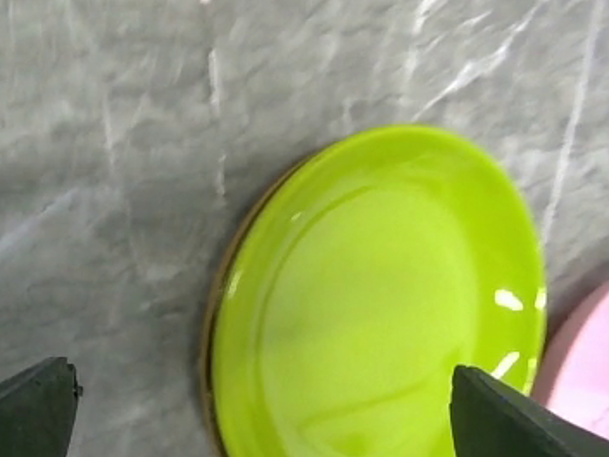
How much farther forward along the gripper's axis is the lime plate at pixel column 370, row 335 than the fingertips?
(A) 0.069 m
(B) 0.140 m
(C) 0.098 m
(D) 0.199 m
A

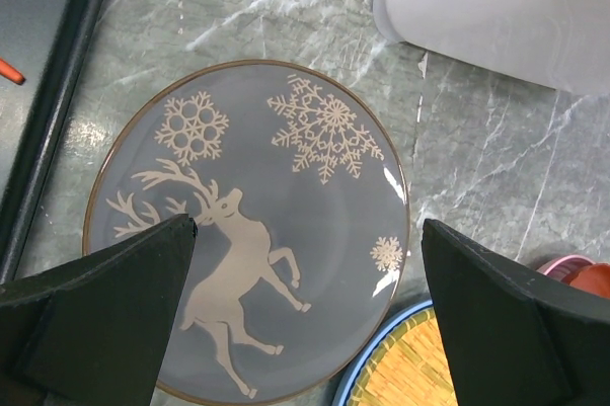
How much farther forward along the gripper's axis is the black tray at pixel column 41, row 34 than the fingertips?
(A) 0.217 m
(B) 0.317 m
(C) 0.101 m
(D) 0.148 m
C

